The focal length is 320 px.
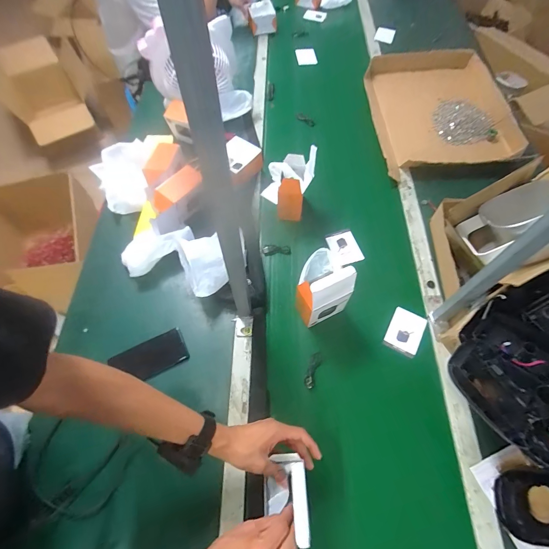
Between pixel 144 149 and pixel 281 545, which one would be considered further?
pixel 144 149

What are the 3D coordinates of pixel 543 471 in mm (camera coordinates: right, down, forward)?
(421, 308, 493)

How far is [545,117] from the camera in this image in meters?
1.434

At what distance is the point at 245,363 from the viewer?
67.3 centimetres

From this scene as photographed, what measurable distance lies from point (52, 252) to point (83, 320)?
0.946 m

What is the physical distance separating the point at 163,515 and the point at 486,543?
55.5cm

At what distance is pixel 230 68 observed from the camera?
994 mm

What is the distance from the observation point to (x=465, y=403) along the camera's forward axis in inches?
24.33

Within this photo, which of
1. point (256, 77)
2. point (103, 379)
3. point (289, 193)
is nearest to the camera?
point (103, 379)

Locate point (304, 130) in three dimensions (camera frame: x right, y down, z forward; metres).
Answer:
(0.096, -0.463, 1.017)

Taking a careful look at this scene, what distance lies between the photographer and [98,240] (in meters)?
0.831

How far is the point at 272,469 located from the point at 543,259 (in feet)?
2.028

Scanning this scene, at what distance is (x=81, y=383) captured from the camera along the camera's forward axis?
37.5cm

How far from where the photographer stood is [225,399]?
640 mm

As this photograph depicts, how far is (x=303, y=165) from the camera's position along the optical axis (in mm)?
778

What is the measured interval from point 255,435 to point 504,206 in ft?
2.240

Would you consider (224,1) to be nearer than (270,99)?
No

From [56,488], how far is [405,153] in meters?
1.139

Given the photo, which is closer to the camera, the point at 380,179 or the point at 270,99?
the point at 380,179

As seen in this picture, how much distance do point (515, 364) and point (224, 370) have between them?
526mm

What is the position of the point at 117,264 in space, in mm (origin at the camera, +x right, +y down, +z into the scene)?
(-406, -25, 819)

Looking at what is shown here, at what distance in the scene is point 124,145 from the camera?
2.688ft

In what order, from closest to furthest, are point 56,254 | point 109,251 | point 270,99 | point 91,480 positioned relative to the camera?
point 91,480 → point 109,251 → point 270,99 → point 56,254
